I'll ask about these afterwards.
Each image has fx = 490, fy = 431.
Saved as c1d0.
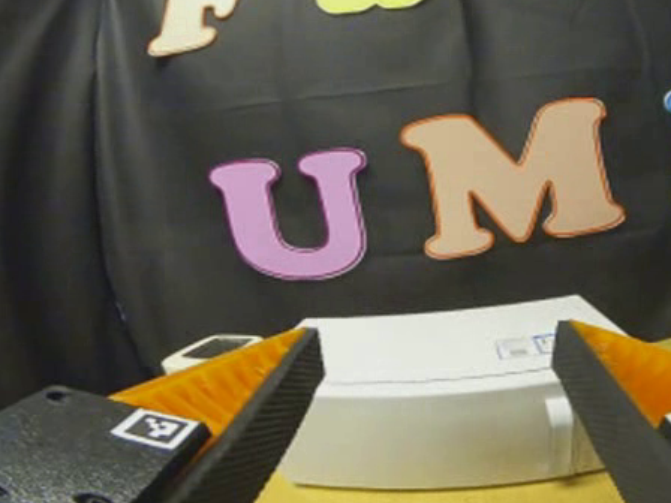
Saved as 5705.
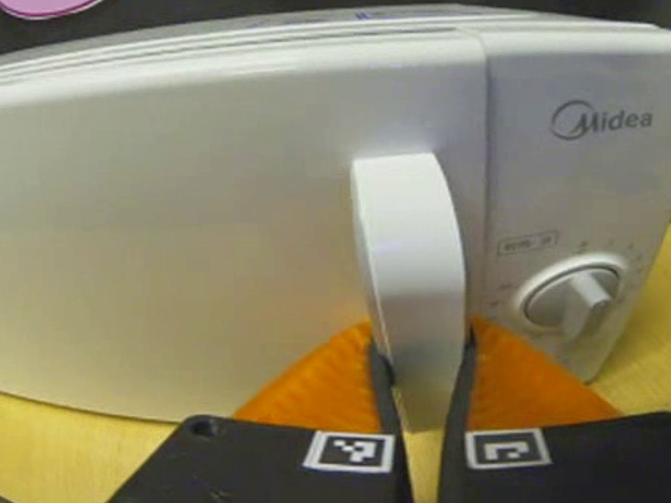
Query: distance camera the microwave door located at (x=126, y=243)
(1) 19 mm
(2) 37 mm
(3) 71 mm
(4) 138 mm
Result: (4)
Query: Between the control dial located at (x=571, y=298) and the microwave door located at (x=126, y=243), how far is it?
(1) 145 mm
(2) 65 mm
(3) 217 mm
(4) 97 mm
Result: (1)
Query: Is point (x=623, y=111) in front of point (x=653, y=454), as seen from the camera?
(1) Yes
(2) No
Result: (2)
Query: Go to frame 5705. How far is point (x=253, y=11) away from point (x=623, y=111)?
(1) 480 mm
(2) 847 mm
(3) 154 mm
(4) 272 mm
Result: (1)
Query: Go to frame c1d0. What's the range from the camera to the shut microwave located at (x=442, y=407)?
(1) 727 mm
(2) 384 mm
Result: (2)
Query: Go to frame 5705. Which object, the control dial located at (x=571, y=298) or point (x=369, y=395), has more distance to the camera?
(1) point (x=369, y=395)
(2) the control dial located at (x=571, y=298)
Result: (2)
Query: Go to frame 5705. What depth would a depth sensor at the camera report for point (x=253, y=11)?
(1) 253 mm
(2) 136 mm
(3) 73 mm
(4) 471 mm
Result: (4)
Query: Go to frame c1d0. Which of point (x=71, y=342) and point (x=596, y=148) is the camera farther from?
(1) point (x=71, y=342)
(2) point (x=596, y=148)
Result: (1)
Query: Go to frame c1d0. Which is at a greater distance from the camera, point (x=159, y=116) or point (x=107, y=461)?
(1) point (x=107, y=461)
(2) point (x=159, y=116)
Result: (2)
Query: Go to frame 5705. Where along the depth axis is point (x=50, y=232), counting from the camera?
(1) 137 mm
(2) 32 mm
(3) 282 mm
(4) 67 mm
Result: (1)
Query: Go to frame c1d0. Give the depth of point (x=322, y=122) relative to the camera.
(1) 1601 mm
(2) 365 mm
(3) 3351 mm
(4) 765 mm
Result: (4)
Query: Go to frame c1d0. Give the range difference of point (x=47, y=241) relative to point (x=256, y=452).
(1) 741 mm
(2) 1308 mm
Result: (1)
